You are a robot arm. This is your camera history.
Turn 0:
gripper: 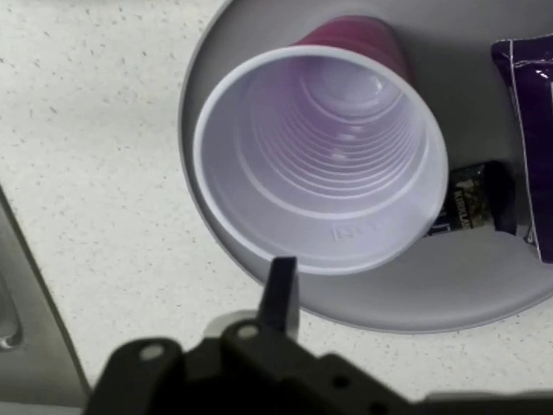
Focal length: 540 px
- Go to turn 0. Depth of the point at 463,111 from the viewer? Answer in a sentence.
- Relative to the camera, the point at 463,111 sits at a depth of 29cm.
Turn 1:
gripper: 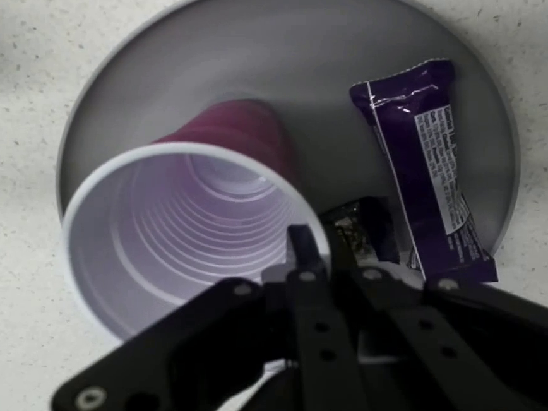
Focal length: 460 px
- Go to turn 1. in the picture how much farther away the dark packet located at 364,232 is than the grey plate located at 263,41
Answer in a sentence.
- With the grey plate located at 263,41 set to zero depth, the dark packet located at 364,232 sits at 5cm.
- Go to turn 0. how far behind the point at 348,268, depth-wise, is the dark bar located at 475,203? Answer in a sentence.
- From the viewpoint, the dark bar located at 475,203 is farther than the point at 348,268 by approximately 8cm.
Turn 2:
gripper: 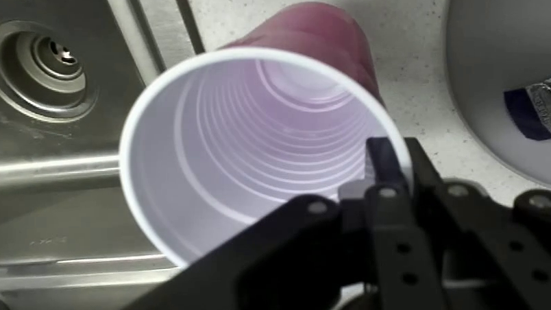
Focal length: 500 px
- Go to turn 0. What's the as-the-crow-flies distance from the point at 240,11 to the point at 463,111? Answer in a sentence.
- The distance from the point at 240,11 to the point at 463,111 is 13cm.
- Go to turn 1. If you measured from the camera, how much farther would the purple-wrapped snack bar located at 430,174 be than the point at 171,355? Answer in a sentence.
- The additional distance from the camera to the purple-wrapped snack bar located at 430,174, beyond the point at 171,355, is 15cm.
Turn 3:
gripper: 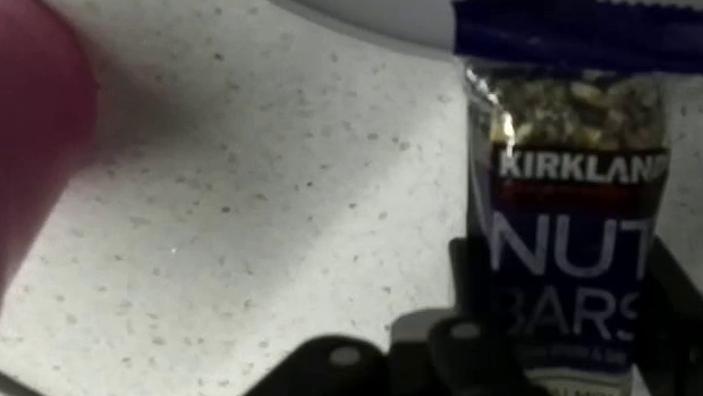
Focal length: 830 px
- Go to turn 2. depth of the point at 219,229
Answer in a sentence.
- Seen from the camera, the point at 219,229 lies at a depth of 19cm.
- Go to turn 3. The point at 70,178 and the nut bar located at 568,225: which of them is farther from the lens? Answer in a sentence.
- Of the pair the point at 70,178 and the nut bar located at 568,225, the one farther out is the point at 70,178.
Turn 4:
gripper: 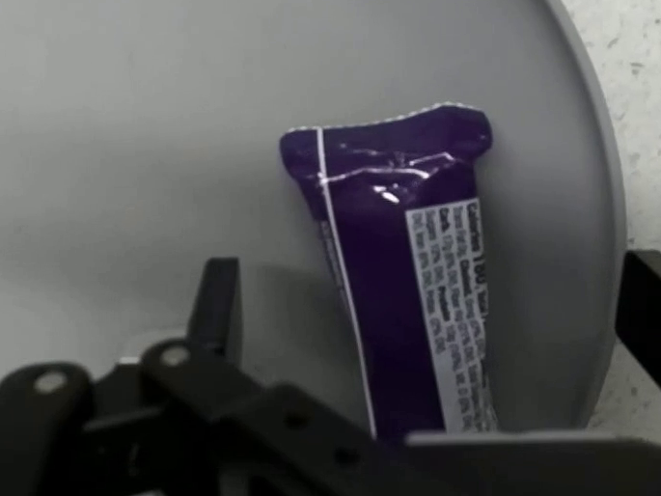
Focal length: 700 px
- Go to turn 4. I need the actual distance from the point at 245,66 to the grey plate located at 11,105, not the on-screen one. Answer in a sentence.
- As the crow flies, the point at 245,66 to the grey plate located at 11,105 is 6cm.
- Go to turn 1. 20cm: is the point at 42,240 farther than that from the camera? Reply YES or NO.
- YES
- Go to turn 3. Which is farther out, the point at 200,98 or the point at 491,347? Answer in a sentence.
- Of the point at 200,98 and the point at 491,347, the one farther from the camera is the point at 200,98.
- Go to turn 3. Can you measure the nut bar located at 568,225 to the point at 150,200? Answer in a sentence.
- The vector from the nut bar located at 568,225 to the point at 150,200 has a length of 13cm.
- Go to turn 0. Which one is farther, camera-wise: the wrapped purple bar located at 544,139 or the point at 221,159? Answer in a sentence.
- Given the wrapped purple bar located at 544,139 and the point at 221,159, the farther one from the lens is the wrapped purple bar located at 544,139.
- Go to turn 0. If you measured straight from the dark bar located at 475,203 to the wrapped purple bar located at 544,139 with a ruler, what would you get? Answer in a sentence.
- The distance from the dark bar located at 475,203 to the wrapped purple bar located at 544,139 is 6cm.
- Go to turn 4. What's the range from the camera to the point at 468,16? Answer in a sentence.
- The point at 468,16 appears at a camera distance of 16cm.
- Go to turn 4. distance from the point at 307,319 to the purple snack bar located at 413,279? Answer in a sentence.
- Taking depth into account, the point at 307,319 and the purple snack bar located at 413,279 are 4cm apart.
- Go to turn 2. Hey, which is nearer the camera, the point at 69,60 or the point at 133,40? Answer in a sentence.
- For the point at 69,60 versus the point at 133,40, closer to the camera is the point at 133,40.
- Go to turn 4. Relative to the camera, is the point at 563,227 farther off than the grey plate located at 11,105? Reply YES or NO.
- YES
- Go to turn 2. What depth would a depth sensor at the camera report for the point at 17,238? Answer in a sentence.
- The camera sees the point at 17,238 at a depth of 53cm.
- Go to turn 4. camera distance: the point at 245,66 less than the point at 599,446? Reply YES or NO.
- NO
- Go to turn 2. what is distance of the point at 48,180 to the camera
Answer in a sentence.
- The z-distance from the camera to the point at 48,180 is 56cm.
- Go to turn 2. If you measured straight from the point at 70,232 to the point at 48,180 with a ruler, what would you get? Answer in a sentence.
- A string stretched from the point at 70,232 to the point at 48,180 would measure 8cm.
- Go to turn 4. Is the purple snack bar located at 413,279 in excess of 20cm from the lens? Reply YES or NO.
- NO
